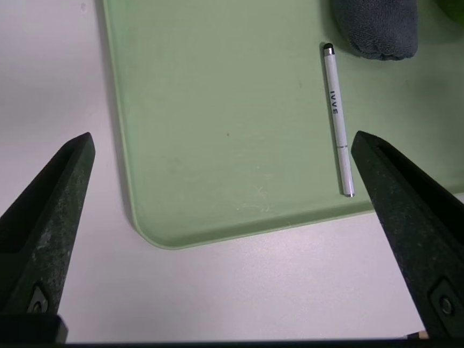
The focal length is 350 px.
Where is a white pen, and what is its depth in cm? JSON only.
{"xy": [329, 54], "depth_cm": 30.2}
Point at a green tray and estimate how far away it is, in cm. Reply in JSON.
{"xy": [220, 25], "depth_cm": 29.0}
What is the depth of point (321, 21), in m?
0.305
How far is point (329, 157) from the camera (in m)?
0.317
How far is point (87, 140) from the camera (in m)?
0.116
